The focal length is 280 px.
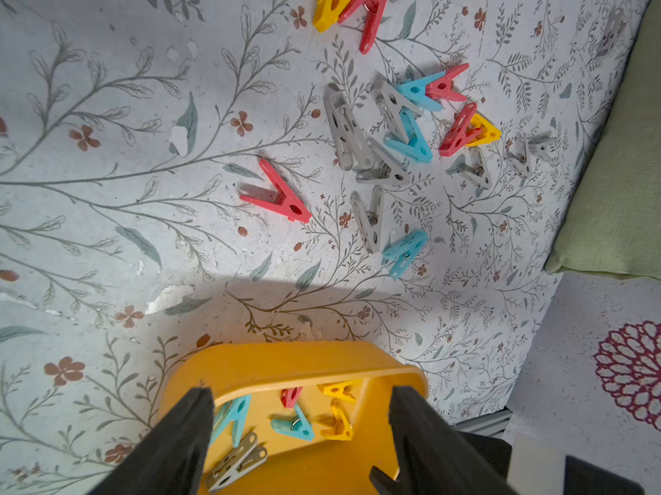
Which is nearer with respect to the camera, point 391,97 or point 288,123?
point 288,123

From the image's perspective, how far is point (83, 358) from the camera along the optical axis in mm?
160

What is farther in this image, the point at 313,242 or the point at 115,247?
the point at 313,242

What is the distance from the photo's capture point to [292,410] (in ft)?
0.873

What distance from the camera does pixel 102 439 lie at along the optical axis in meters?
0.179

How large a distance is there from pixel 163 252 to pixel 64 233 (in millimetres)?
50

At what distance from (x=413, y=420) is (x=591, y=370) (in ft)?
2.411

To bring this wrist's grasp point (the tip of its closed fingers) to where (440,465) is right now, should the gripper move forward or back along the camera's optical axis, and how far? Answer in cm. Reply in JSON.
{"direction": "back", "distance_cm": 2.9}

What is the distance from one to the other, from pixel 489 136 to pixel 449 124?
0.057 m

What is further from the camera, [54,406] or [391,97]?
[391,97]

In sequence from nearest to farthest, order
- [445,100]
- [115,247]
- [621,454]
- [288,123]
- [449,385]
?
[115,247] < [288,123] < [445,100] < [449,385] < [621,454]

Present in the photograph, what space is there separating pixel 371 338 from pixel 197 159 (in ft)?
0.808

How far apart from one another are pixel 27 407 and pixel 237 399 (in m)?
0.127

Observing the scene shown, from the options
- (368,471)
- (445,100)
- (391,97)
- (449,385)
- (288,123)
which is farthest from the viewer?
(449,385)

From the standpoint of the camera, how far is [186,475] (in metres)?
0.076

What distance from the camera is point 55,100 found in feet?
0.412

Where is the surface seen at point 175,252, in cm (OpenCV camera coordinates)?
(-10.4, 0.3, 17.6)

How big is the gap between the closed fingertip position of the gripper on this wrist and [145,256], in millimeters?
138

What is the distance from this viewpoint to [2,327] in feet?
0.438

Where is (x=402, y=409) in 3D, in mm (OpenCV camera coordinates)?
(22, 47, 88)

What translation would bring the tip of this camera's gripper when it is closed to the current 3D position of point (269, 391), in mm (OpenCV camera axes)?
(-47, 70, 147)

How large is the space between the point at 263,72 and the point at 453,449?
0.201 meters

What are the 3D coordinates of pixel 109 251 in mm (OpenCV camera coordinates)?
(-132, 2, 155)

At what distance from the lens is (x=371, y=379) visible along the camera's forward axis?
0.316 meters

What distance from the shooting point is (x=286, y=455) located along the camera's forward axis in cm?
28.5

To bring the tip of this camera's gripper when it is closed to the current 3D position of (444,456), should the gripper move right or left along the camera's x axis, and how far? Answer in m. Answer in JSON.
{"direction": "right", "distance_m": 0.033}

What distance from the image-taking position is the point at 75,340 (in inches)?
6.13
